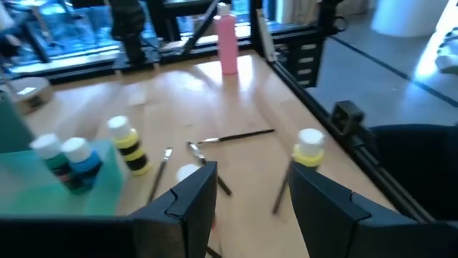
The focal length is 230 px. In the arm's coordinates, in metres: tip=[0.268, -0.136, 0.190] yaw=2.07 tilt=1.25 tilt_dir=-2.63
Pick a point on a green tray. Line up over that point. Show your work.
Green tray: at (33, 193)
Spot straight below the gripper: below the image
Gap right in the image ≈ -0.330 m
Gap up in the image ≈ 0.146 m
Image right, in the arm's axes = (cos(yaw), sin(yaw)) = (cos(2.07), sin(2.07)) = (-0.479, 0.878)
Image up, in the arm's axes = (-sin(yaw), cos(yaw)) = (-0.878, -0.479)
Move = gap right × image right + gap up × image up = -0.330 × (-0.479, 0.878) + 0.146 × (-0.878, -0.479) = (0.030, -0.360) m
Target = tip + move = (0.268, -0.136) + (0.030, -0.360) = (0.298, -0.496) m
Length of the move = √(0.030² + (-0.360)²) = 0.361 m
Lined up already (within 0.02 m)? 0.361 ≥ 0.02, so no
